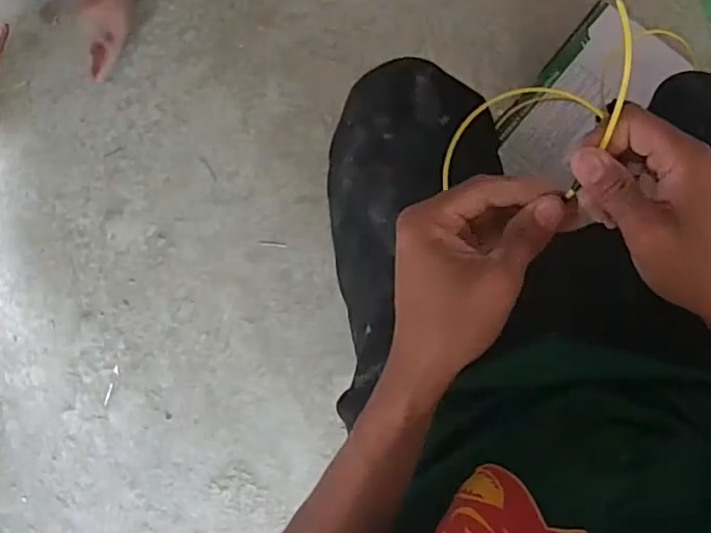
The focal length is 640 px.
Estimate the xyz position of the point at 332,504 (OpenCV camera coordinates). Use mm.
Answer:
(-15, 138, 356)

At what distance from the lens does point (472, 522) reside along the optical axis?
0.337m

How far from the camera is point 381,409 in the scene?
341mm

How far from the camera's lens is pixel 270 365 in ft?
2.916

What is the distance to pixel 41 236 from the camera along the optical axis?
103.3 cm

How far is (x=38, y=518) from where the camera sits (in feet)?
3.445

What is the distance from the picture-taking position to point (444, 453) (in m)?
0.427

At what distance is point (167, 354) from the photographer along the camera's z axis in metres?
0.949

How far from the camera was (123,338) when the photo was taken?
0.978 metres

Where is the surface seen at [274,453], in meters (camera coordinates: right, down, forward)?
(-0.118, 0.265, 0.883)

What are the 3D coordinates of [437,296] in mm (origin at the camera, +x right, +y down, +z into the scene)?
(41, 15, 318)

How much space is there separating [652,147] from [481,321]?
0.407 feet

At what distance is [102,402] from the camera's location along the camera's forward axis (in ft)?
3.245
